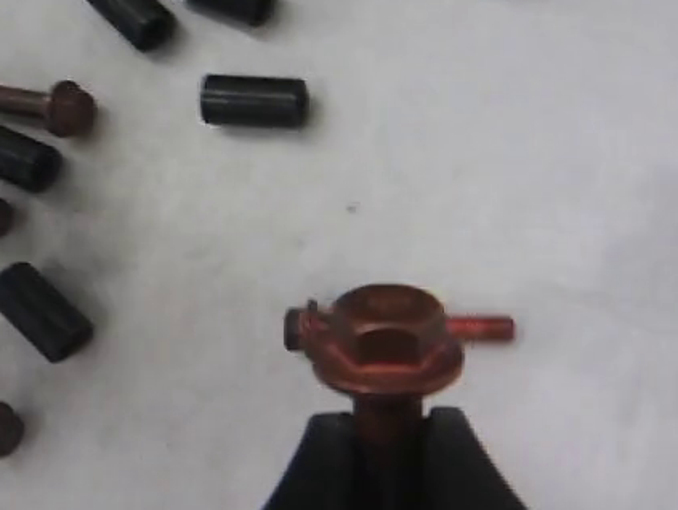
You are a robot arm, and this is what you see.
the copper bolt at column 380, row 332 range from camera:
3.7 inches
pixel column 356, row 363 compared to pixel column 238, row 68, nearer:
pixel column 356, row 363
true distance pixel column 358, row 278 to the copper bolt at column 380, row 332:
7.1 inches
